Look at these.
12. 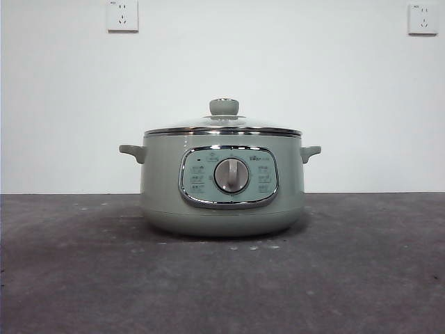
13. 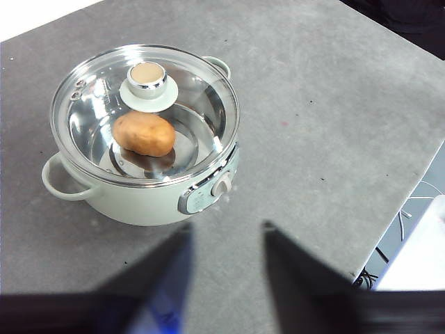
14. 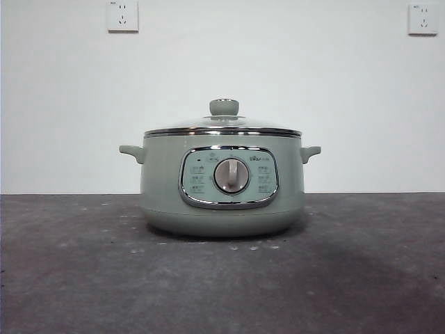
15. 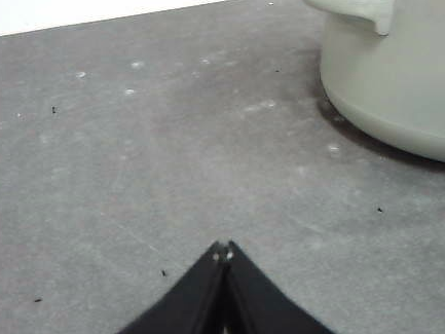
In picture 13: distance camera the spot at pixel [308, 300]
80 millimeters
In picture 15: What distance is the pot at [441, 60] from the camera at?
281 millimeters
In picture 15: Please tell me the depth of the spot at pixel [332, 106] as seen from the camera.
426 millimeters
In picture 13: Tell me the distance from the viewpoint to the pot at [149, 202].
385 millimeters
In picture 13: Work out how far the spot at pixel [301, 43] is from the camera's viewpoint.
747 millimeters
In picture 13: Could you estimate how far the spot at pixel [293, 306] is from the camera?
92 millimeters
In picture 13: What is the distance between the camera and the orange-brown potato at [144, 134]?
429 millimeters
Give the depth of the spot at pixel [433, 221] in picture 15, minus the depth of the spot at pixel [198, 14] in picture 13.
-463 millimeters
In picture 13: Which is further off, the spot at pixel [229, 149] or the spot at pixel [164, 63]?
the spot at pixel [164, 63]
